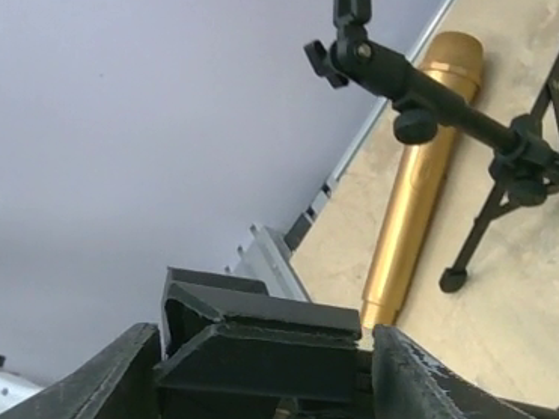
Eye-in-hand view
Q: How far back from the lens is the point at (71,315)?
(a) 697 mm
(b) 2723 mm
(c) 5380 mm
(d) 1378 mm
A: a
Q: Need to know the nearer one: the point at (416,133) or the point at (247,219).
(a) the point at (247,219)
(b) the point at (416,133)
A: b
Q: camera to the point at (104,198) distance pls
(a) 376 mm
(b) 641 mm
(c) 221 mm
A: b
Q: Compute the norm of the vector from the point at (288,137) to the point at (247,219).
(a) 71 mm
(b) 100 mm
A: b
Q: How far is the point at (149,339) from where the picture was taken?
(a) 134 mm
(b) 61 mm
(c) 90 mm
A: a
Q: What's the distance to the point at (125,157) from the camera position?
(a) 627 mm
(b) 1252 mm
A: a
Q: Depth of the point at (288,137) from the viewer?
(a) 388 mm
(b) 667 mm
A: b
